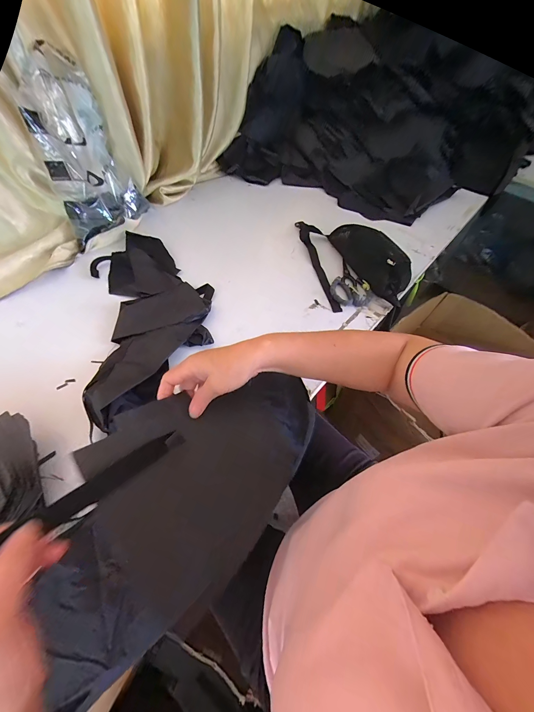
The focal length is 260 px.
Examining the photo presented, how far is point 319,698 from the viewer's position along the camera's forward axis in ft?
0.58

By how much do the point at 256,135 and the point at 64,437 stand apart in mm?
1249

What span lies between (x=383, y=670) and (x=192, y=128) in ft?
3.49

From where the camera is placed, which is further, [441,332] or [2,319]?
[441,332]

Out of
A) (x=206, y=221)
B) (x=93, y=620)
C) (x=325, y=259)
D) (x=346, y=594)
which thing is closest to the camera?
(x=346, y=594)

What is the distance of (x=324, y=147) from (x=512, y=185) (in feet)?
2.50

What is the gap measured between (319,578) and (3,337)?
75.1 centimetres

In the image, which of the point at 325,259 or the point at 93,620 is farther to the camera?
the point at 325,259

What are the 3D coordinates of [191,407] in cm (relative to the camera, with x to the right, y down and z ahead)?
(-9.7, 6.6, 33.8)

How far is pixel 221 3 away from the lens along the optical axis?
68.1 centimetres

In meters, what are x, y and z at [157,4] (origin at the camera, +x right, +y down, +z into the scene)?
(-0.257, -0.823, 0.620)

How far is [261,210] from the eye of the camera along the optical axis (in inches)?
36.80

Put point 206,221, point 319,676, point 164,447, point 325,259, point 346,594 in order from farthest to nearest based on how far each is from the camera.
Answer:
point 206,221, point 325,259, point 164,447, point 346,594, point 319,676

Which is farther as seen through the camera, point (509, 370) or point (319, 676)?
point (509, 370)

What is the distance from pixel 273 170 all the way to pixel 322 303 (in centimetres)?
67.7

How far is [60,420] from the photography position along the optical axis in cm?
48.7

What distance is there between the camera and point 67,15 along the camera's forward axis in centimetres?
52.8

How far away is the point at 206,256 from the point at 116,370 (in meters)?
0.59

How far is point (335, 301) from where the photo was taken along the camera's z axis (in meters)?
0.67

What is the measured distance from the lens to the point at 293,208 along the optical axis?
3.256 ft

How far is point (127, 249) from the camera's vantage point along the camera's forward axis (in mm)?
728

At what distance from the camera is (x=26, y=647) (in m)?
0.17

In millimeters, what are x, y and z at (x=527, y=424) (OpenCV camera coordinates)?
(184, 48, 187)
